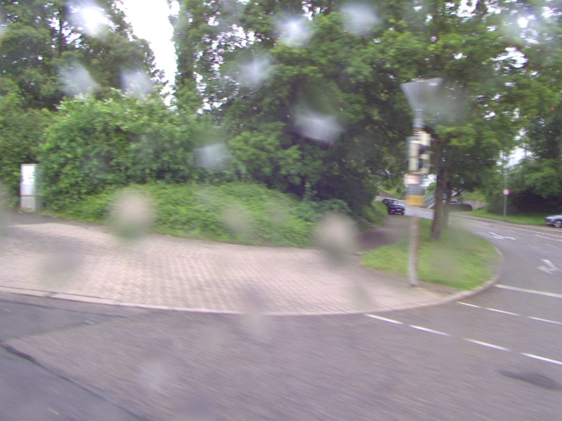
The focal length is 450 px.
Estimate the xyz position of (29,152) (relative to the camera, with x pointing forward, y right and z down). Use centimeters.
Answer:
(1497, -826, -185)

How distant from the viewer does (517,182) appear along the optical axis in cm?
4630

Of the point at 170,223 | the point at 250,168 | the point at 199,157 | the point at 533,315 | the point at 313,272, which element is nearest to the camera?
the point at 533,315

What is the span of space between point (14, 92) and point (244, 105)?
8829 millimetres

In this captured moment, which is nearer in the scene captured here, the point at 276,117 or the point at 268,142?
the point at 268,142

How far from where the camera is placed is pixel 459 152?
18.0 metres

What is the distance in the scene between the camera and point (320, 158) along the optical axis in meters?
22.5

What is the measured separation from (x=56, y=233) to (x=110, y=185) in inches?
156

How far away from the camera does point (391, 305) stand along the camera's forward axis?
7.53 meters

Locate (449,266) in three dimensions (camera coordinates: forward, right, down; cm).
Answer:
(1194, 444, 142)

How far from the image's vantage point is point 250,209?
13.9 metres

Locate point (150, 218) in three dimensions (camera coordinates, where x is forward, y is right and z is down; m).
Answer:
(12.40, -3.57, 0.20)

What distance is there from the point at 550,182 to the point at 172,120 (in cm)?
4126

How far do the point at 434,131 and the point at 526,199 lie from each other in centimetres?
4010

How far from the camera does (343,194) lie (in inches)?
867

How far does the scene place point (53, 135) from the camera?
1413 centimetres

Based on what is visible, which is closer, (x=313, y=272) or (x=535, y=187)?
(x=313, y=272)

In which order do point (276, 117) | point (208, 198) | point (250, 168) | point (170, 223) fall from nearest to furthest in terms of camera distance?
point (170, 223)
point (208, 198)
point (250, 168)
point (276, 117)

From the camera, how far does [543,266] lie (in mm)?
16609

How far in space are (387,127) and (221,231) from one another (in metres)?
13.2

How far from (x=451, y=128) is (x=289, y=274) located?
9.62 meters

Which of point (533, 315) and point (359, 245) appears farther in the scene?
point (359, 245)

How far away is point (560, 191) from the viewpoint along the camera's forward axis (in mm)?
47513
